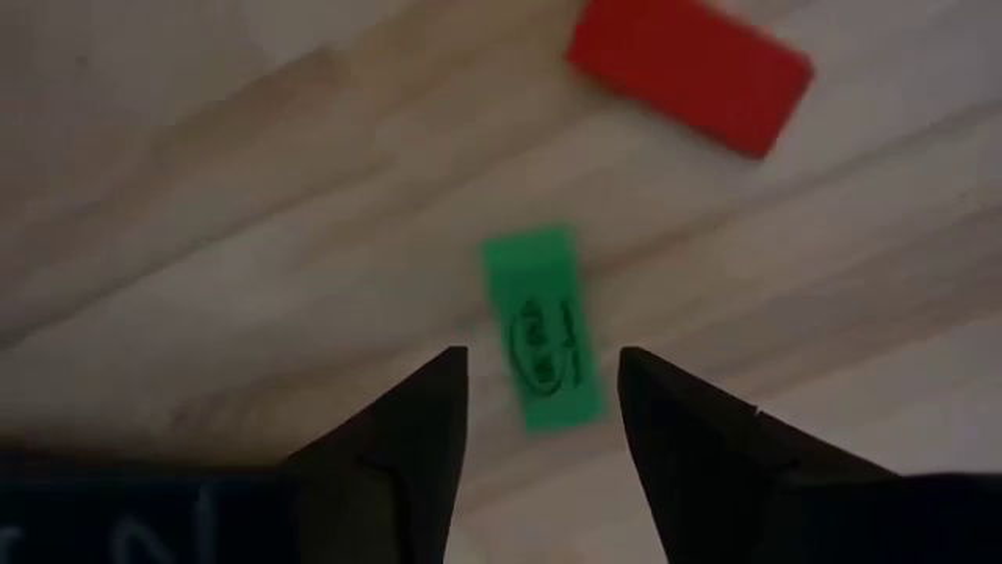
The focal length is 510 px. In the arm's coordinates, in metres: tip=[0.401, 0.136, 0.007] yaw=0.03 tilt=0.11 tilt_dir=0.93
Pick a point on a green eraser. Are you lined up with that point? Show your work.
Green eraser: pixel (544, 328)
Spot straight below the gripper: (542, 351)
Gap right in the image ≈ 0.000 m
Gap up in the image ≈ 0.006 m
Image right, in the arm's axes = (cos(yaw), sin(yaw)) = (cos(0.03), sin(0.03)) = (1.000, 0.030)
Image up, in the arm's axes = (-sin(yaw), cos(yaw)) = (-0.030, 1.000)
Move = gap right × image right + gap up × image up = 0.000 × (1.000, 0.030) + 0.006 × (-0.030, 1.000) = (0.000, 0.006) m
New position = tip + move = (0.401, 0.136) + (0.000, 0.006) = (0.401, 0.142) m
Length of the move = √(0.000² + 0.006²) = 0.006 m
Lined up (within 0.02 m)? 0.006 < 0.02, so yes
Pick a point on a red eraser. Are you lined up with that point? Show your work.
Red eraser: pixel (689, 71)
Spot straight below the gripper: (542, 351)
Gap right in the image ≈ 0.028 m
Gap up in the image ≈ 0.062 m
Image right, in the arm's axes = (cos(yaw), sin(yaw)) = (cos(0.03), sin(0.03)) = (1.000, 0.030)
Image up, in the arm's axes = (-sin(yaw), cos(yaw)) = (-0.030, 1.000)
Move = gap right × image right + gap up × image up = 0.028 × (1.000, 0.030) + 0.062 × (-0.030, 1.000) = (0.026, 0.063) m
New position = tip + move = (0.401, 0.136) + (0.026, 0.063) = (0.427, 0.199) m
Length of the move = √(0.026² + 0.063²) = 0.068 m
Lined up (within 0.02 m)? 0.068 ≥ 0.02, so no
